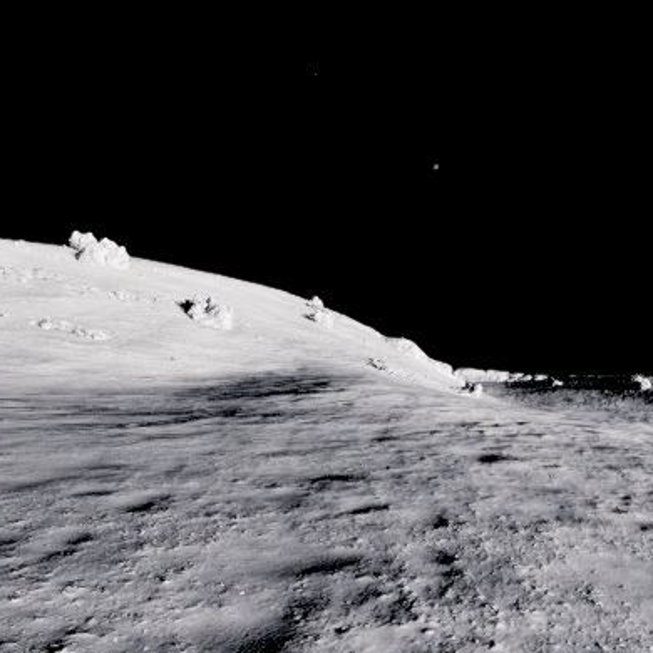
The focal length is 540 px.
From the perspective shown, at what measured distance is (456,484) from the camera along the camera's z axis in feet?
31.2

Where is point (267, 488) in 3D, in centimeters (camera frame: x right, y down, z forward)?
(-98, 272, 868)

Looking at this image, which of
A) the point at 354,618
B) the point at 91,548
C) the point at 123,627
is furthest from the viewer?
the point at 91,548

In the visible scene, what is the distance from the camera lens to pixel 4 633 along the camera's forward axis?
386 centimetres

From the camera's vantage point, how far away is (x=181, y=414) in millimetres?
18268

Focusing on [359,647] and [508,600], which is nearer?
[359,647]

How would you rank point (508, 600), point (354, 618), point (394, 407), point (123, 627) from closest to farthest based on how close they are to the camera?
point (123, 627)
point (354, 618)
point (508, 600)
point (394, 407)

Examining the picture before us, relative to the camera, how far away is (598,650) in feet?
13.2

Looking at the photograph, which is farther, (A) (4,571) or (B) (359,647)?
(A) (4,571)

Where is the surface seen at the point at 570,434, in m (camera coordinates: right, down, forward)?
(8.38, 3.81, 18.07)

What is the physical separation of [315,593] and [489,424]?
50.6ft

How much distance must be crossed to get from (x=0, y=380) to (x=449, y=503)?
26.0 m

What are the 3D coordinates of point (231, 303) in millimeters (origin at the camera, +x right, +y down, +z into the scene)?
(-13514, -2757, 77269)

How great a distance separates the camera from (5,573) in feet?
16.1

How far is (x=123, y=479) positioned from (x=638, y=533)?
795 centimetres

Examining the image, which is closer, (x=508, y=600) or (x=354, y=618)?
(x=354, y=618)

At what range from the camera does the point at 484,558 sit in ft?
19.4

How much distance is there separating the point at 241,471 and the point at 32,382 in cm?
2231

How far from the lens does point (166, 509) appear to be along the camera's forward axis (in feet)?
23.6

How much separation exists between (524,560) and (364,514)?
228 centimetres

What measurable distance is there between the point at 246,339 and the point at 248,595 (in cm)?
5564

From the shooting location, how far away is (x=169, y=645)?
3825 mm

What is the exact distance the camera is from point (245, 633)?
4.04 m
